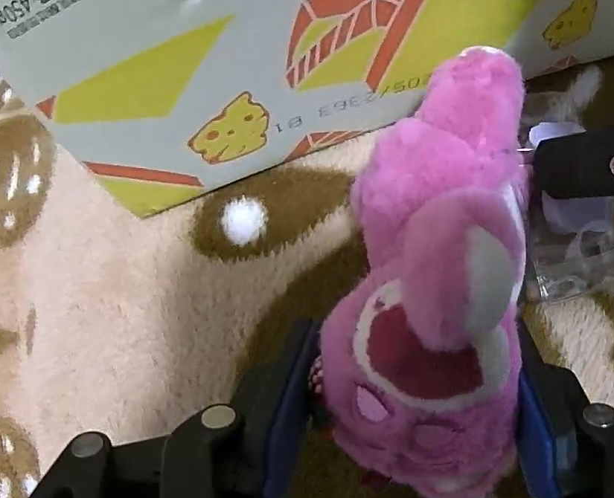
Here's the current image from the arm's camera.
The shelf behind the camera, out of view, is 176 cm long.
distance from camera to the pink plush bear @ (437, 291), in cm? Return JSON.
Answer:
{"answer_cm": 7.8}
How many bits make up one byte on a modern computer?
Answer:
Eight bits
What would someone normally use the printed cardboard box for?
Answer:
It is normally used to package and store goods.
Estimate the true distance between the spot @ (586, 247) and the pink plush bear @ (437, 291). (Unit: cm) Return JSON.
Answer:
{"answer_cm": 8.3}
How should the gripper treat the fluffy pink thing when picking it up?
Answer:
Hold it gently but firmly around its soft body so it doesn't slip or get crushed.
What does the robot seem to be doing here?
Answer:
Gripping a pink plush toy
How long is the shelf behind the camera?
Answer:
176 cm
